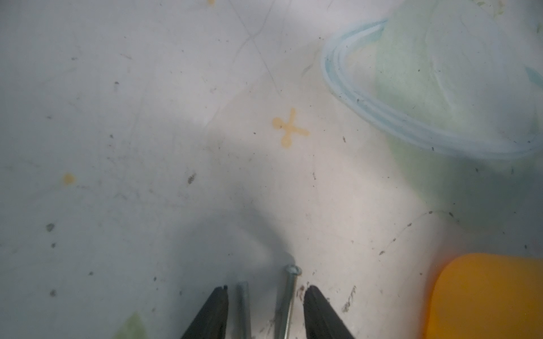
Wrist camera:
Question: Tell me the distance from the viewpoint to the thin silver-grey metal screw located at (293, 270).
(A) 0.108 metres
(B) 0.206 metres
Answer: (A) 0.108 metres

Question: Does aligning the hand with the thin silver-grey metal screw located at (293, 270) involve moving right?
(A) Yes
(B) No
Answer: (A) Yes

